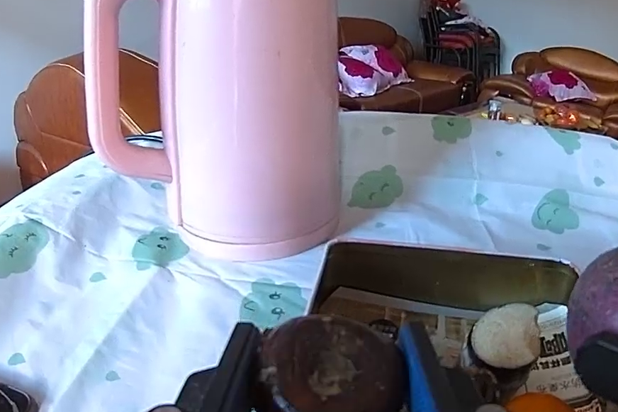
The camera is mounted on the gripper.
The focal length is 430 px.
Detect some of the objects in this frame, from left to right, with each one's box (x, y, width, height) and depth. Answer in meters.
- brown leather sofa: [13, 50, 147, 139], 1.319 m
- brown leather sofa: [338, 17, 138, 96], 3.020 m
- pink floral pillow: [338, 45, 74, 53], 2.675 m
- pink floral pillow: [527, 69, 70, 32], 2.976 m

